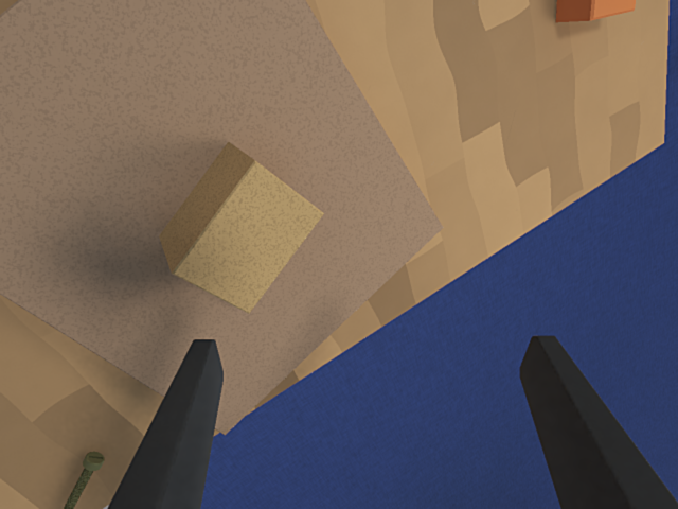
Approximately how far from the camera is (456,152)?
0.331 m

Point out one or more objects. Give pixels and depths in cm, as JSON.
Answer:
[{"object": "box", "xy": [236, 229], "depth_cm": 20.6}, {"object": "bolt", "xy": [89, 466], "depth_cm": 28.5}]

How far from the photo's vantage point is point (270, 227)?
212 mm

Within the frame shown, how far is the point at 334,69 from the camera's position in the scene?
0.249 m

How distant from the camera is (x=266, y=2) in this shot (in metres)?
0.223

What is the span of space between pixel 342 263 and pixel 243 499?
1.606 meters

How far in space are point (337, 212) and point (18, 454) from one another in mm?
235

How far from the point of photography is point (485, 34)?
306 mm

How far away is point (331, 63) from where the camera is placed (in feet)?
0.811

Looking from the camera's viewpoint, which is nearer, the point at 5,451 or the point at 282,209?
the point at 282,209

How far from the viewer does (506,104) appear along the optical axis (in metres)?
0.335

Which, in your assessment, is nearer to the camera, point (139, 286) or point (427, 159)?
point (139, 286)

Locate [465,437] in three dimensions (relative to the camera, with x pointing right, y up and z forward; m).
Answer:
(0.562, -0.811, 2.072)

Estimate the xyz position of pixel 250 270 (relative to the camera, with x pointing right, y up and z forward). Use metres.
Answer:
(-0.041, -0.008, 0.216)

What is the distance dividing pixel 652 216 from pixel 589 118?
206.8 cm

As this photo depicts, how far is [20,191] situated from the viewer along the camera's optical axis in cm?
20.8

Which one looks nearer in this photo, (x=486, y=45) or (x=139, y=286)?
(x=139, y=286)

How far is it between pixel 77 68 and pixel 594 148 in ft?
1.249
